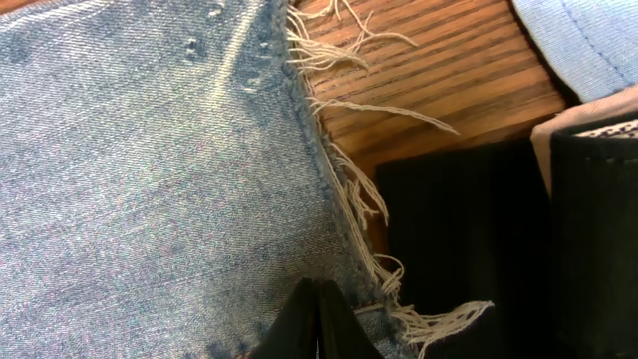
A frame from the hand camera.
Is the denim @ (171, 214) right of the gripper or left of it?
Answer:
left
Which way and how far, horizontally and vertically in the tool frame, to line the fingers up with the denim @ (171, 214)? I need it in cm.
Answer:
left: 4.3 centimeters and up: 2.1 centimeters
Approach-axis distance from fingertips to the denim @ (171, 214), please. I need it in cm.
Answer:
~1.1 centimeters
